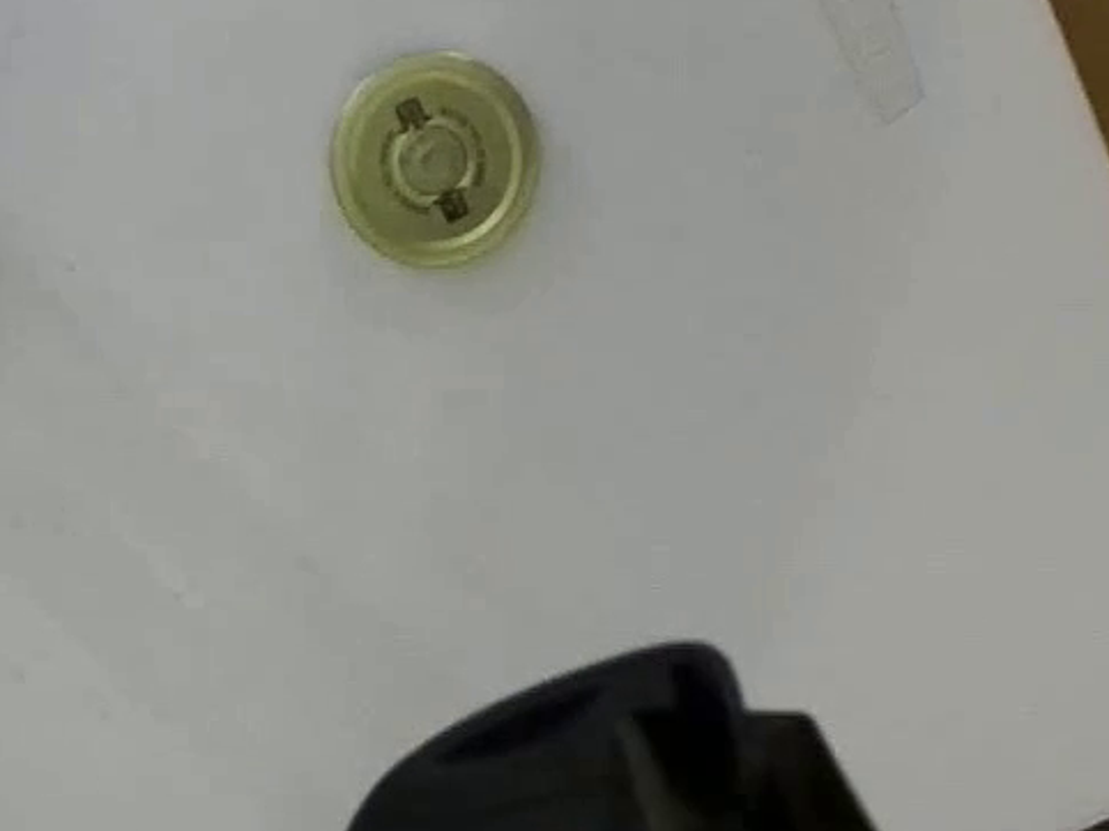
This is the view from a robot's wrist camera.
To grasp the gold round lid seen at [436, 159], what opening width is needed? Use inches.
2.6 inches.
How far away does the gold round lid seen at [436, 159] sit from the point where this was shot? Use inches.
21.5 inches.
